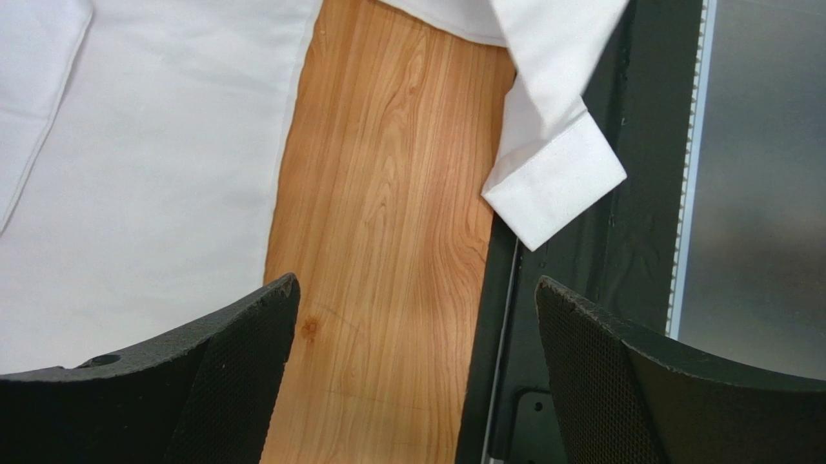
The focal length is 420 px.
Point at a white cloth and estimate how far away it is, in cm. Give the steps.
Pixel: (133, 239)
Opposite edges: (37, 160), (272, 210)
Span in the image = √((272 - 37)² + (210 - 160)²) = 240 px
Physical span ≈ 15.8 cm
Distance from the camera = focal length × physical span / span in the image = 420 × 15.8 / 240 = 27.6 cm
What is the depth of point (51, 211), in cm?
27.7
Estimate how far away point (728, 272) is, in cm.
31.9
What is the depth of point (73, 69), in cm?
28.3
